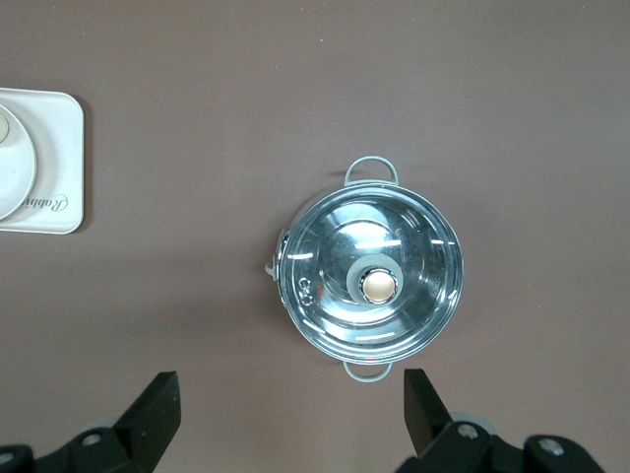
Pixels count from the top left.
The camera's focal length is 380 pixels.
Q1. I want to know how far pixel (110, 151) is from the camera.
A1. about 0.606 metres

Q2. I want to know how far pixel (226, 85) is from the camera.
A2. about 0.600 metres

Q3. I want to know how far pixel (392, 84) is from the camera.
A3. about 0.605 metres

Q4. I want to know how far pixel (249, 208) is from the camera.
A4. about 0.622 metres

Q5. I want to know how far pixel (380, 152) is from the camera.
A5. about 0.616 metres

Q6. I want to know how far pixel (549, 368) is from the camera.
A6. about 0.662 metres

